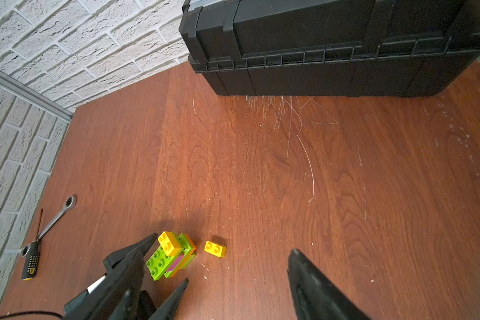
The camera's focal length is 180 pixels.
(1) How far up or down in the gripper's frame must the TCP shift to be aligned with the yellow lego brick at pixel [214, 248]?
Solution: down by 18.0 centimetres
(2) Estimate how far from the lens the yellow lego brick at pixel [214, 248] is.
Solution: 30.8 centimetres
